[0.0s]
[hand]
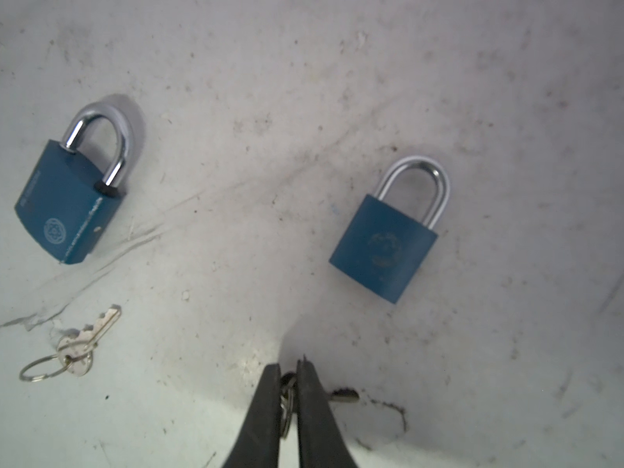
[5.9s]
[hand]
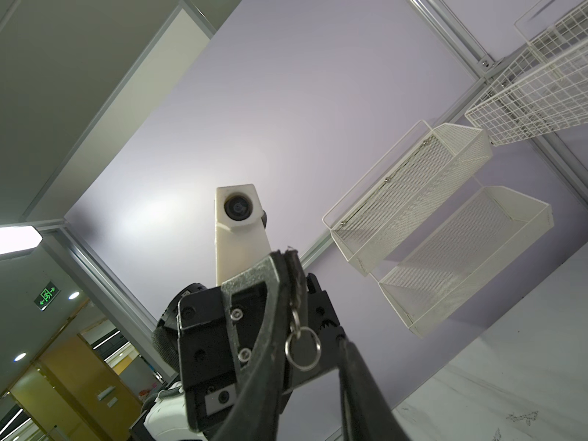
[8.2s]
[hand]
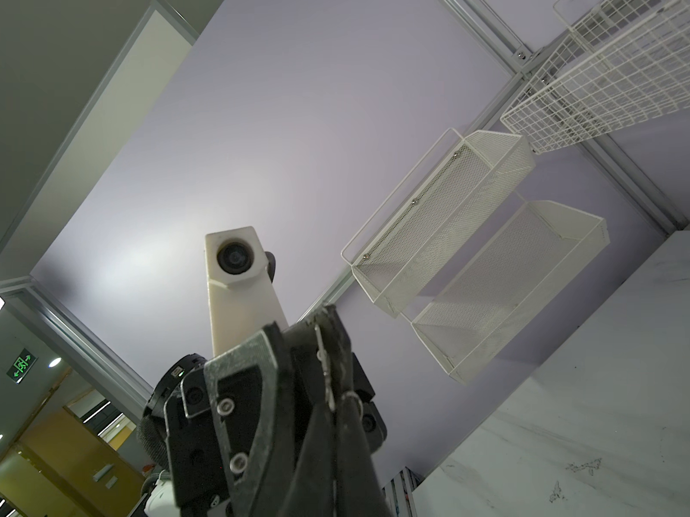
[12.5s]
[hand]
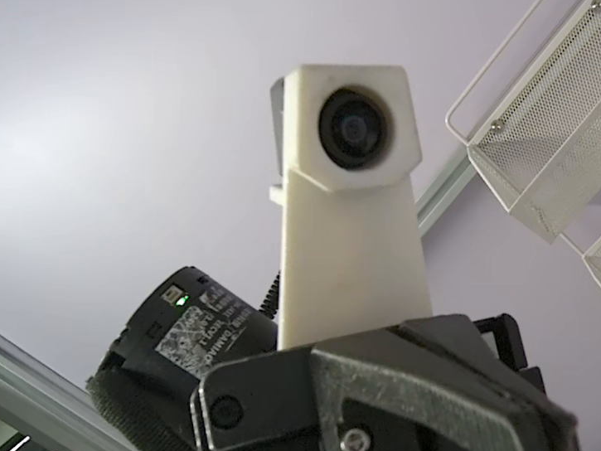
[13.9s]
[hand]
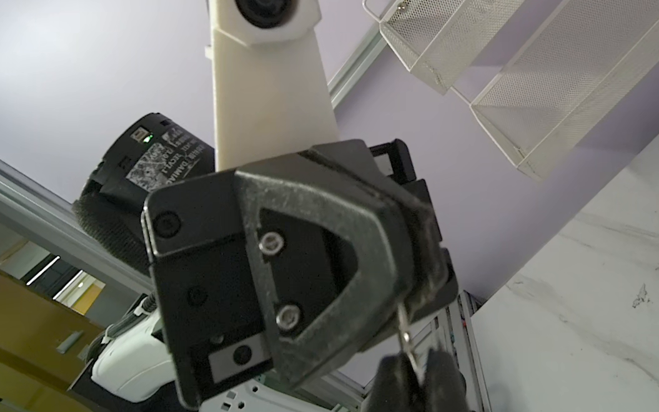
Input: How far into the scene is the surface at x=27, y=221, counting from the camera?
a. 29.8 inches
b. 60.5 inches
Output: a. 29.8 inches
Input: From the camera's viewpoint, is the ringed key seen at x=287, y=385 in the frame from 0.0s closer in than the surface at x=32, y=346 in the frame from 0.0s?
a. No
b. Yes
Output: b. Yes
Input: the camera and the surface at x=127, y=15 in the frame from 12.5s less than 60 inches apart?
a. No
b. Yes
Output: b. Yes
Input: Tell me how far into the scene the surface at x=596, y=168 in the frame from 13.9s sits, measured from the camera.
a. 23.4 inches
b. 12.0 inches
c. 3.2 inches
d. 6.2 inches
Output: a. 23.4 inches
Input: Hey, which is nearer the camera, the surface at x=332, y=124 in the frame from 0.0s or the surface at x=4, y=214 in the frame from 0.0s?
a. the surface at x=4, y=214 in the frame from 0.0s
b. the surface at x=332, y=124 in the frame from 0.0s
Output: b. the surface at x=332, y=124 in the frame from 0.0s
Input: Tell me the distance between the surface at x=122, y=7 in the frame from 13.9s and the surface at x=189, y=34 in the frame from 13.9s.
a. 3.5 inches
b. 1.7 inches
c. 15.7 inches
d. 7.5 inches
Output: a. 3.5 inches
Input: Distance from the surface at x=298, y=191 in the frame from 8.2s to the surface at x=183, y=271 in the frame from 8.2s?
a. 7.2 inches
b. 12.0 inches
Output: b. 12.0 inches
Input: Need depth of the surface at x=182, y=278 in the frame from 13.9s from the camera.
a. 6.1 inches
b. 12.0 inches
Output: a. 6.1 inches
